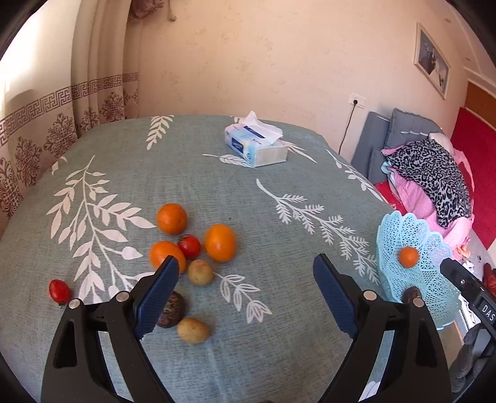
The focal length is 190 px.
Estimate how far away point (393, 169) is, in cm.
112.8
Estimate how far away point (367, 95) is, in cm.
112.3
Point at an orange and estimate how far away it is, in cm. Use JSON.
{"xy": [219, 237], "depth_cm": 20.1}
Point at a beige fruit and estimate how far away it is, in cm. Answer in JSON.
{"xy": [192, 330], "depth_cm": 13.1}
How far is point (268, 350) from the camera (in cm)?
14.0
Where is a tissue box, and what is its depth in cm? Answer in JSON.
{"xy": [248, 143], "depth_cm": 36.2}
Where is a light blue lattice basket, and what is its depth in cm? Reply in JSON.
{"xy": [398, 231], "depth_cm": 25.4}
